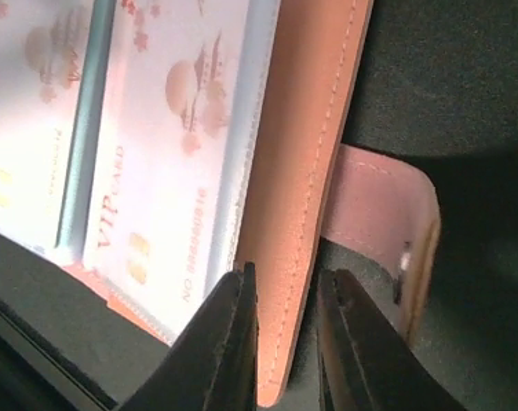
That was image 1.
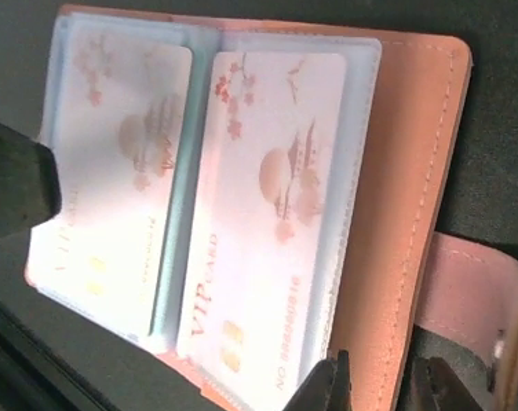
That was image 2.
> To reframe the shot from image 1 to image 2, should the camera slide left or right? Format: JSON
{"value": "left"}
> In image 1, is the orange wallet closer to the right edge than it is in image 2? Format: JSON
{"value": "no"}
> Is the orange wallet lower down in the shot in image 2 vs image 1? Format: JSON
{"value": "yes"}
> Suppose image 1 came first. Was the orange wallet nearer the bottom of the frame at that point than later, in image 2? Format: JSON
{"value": "no"}
